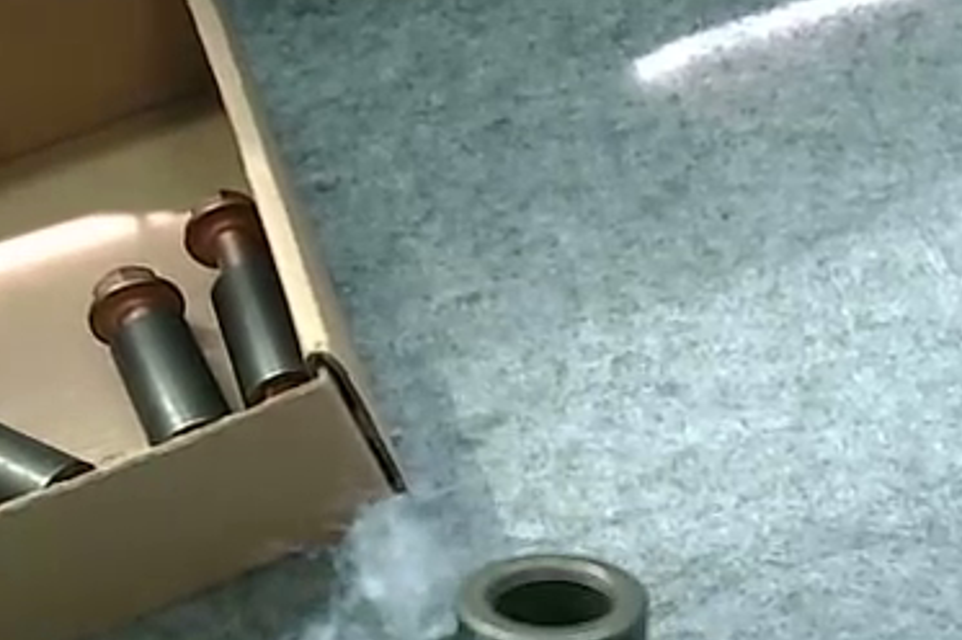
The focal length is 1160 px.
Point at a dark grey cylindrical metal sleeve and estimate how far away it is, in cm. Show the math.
Pixel: (166, 378)
Opposite edges: (127, 387), (202, 353)
Apparent span = √((202 - 127)² + (387 - 353)²) = 82 px
Actual span ≈ 1.7 cm
Distance = focal length · actual span / apparent span = 1160 · 1.7 / 82 = 24.0 cm
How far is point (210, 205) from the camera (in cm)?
26.4
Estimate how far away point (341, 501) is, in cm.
23.0
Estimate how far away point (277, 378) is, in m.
0.242
